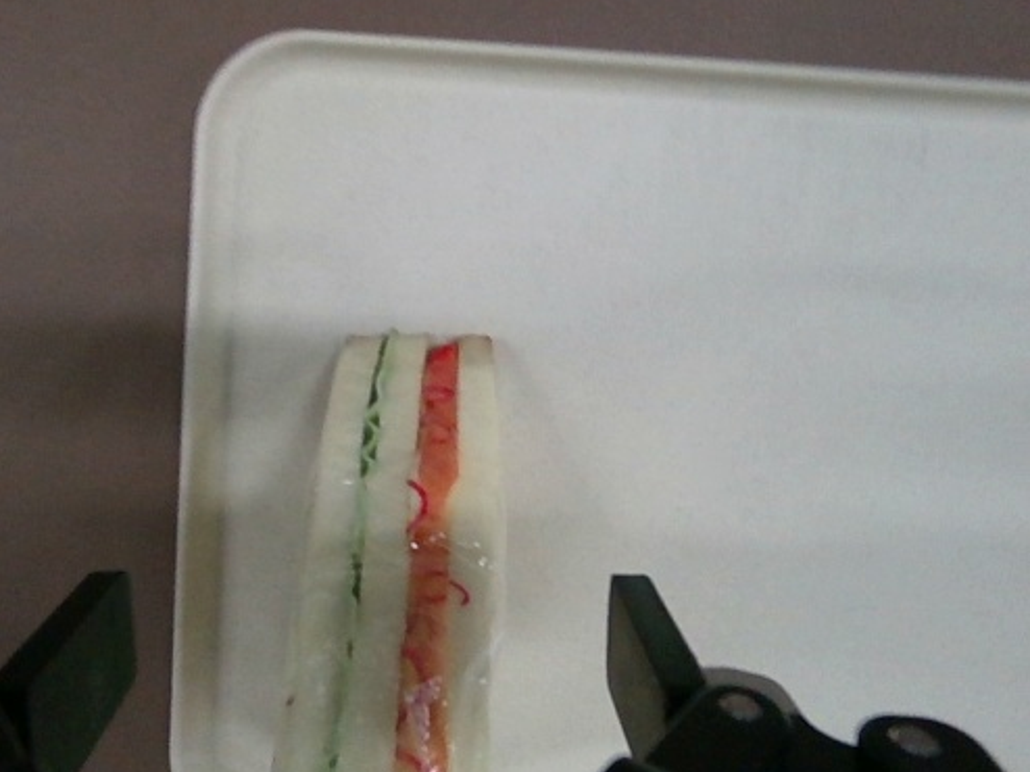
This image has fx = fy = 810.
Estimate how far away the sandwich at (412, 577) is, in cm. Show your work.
Physical size ≈ 4.5 cm
Opposite edges: (304, 570), (501, 584)
Size in the image = sqrt((501 - 304)^2 + (584 - 570)^2) = 197 px
Distance from the camera = focal length * physical size / size in the image = 810 * 4.5 / 197 = 18.5 cm
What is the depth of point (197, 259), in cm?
25.9
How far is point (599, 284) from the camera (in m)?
0.264
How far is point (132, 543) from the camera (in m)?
0.272
